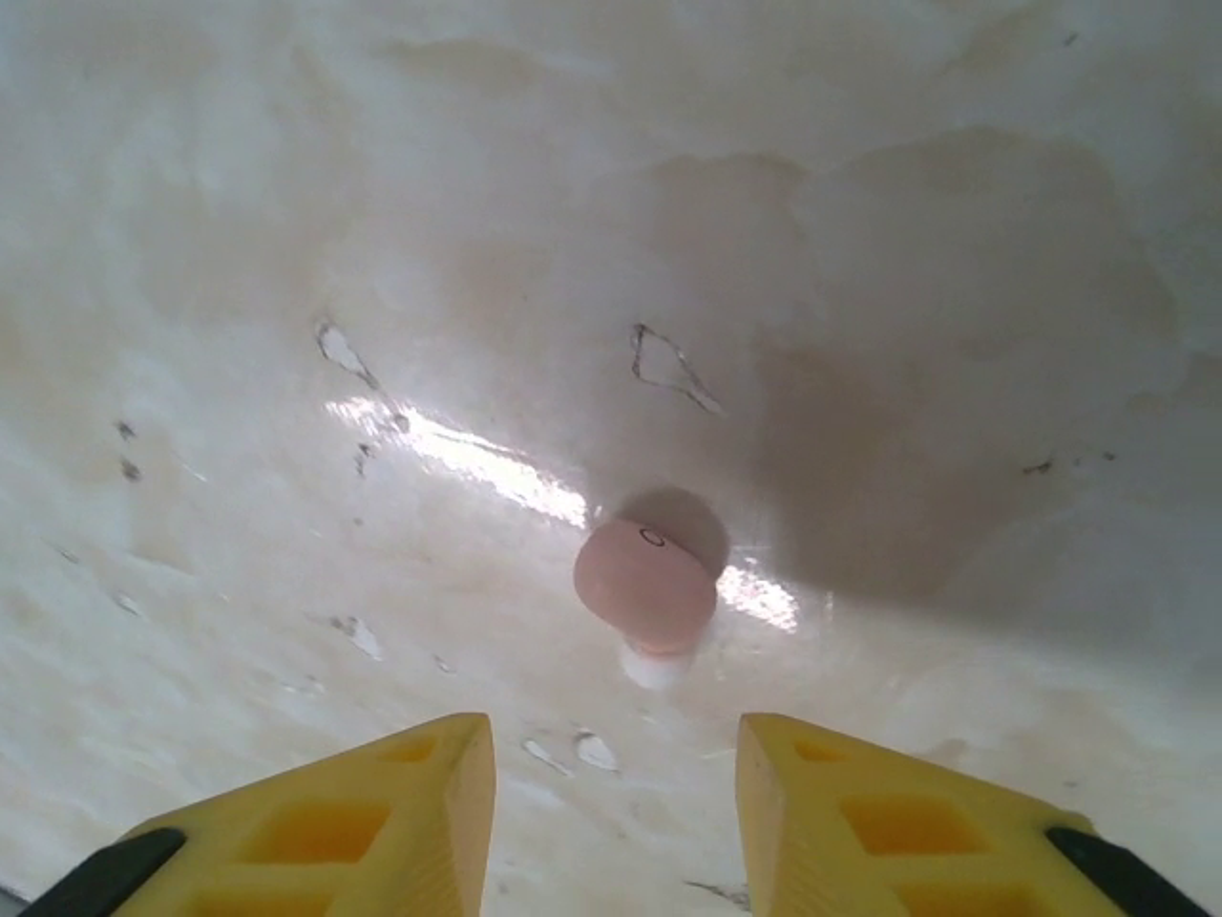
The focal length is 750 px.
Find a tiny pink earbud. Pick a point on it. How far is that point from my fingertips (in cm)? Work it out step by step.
Where the fingertips would meet: at (616, 750), depth ≈ 9.3 cm
Tiny pink earbud: at (638, 581), depth ≈ 10.8 cm
Ahead = object depth - fingertip depth = 10.8 - 9.3 = 1.5 cm
Right of the fingertips ≈ 0.3 cm
Down from the fingertips ≈ -1.9 cm
Total distance = √(ahead² + right² + down²) = √(1.5² + 0.3² + (-1.9)²) = 2.4 cm
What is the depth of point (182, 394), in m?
0.131
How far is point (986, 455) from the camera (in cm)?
9.9
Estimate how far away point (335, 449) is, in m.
0.127
